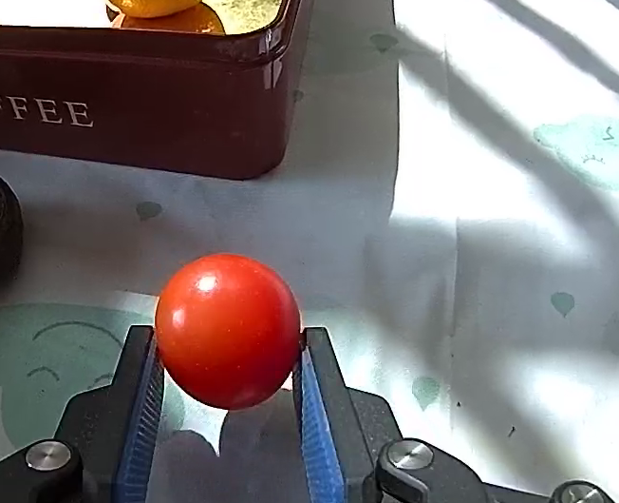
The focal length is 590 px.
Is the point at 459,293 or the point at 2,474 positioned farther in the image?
the point at 459,293

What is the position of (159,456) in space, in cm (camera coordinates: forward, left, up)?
(12.7, 3.4, -4.8)

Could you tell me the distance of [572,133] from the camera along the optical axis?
198 millimetres

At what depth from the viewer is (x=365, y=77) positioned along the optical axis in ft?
0.681

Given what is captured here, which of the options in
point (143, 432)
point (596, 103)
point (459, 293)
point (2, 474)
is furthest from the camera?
point (596, 103)

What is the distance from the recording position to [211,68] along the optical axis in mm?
142

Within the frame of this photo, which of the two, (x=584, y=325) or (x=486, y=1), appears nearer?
(x=584, y=325)

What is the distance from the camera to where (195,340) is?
0.346 ft

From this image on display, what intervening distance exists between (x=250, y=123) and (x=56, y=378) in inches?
3.39

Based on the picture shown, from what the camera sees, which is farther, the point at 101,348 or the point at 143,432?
the point at 101,348

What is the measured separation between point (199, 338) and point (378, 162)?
9.9 cm

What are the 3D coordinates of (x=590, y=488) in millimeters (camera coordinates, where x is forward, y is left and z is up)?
(75, -42, -35)

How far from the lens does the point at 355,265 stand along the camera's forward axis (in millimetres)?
161

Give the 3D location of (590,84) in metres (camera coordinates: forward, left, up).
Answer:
(0.217, -0.119, 0.066)

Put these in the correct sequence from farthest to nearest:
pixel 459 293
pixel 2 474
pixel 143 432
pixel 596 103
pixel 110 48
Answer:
pixel 596 103 > pixel 459 293 > pixel 110 48 > pixel 143 432 > pixel 2 474

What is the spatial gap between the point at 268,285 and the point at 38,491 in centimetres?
5.8

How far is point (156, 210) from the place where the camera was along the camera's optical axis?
0.167 meters

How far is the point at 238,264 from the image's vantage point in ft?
0.372

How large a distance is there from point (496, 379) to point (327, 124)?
99 millimetres

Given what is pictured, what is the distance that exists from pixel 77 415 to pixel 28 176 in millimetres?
111

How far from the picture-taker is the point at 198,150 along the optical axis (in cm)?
16.6

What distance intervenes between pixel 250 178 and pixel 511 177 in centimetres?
8.5

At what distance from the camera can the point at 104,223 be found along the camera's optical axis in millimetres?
162
